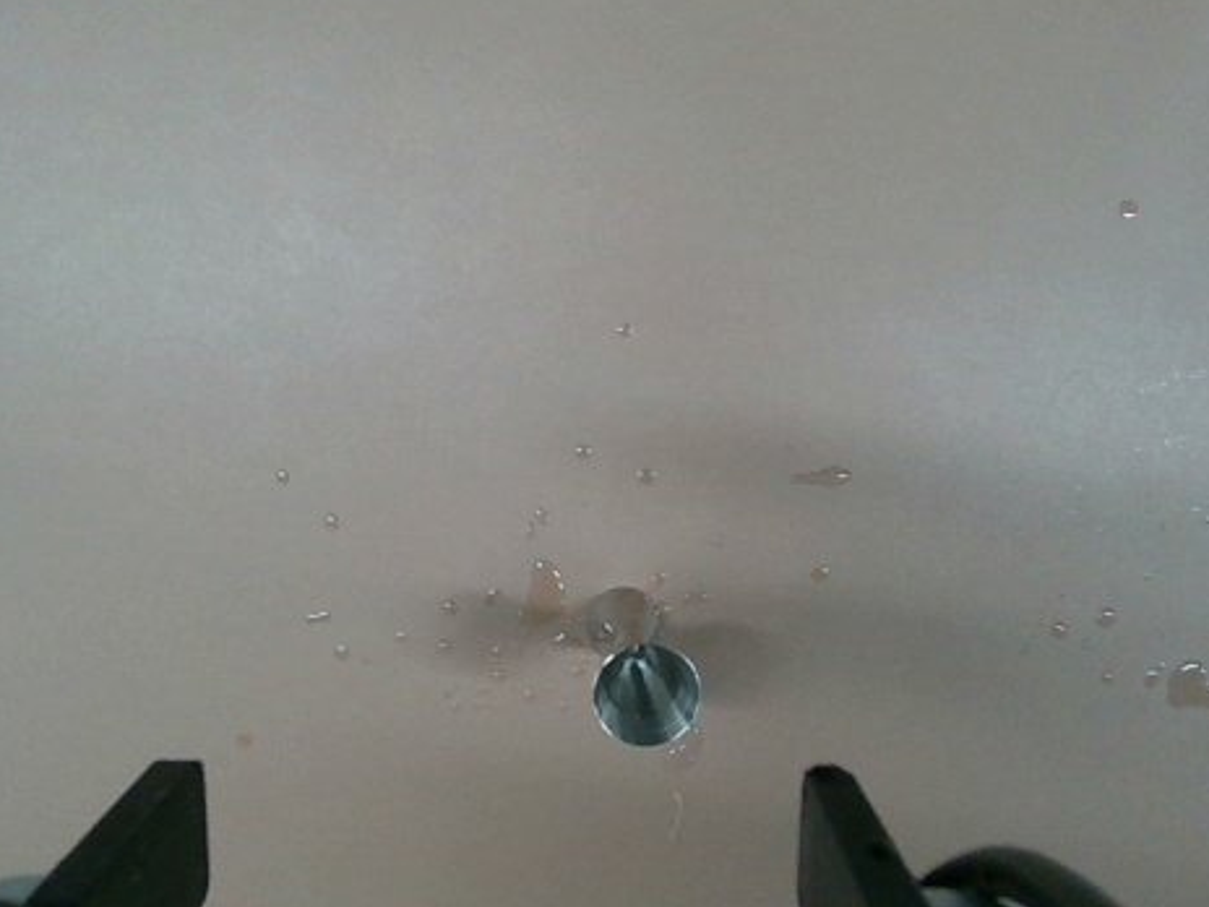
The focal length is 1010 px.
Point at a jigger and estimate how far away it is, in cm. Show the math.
Position in the image: (644, 697)
Endpoints: (601, 669), (689, 663)
Apparent span = sqrt((689 - 601)^2 + (669 - 663)^2) = 88 px
Actual span: about 4.0 cm
Distance = focal length * actual span / apparent span = 1010 * 4.0 / 88 = 45.9 cm
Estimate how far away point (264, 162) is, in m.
0.531
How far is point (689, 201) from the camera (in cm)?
54.0
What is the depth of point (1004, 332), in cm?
55.0
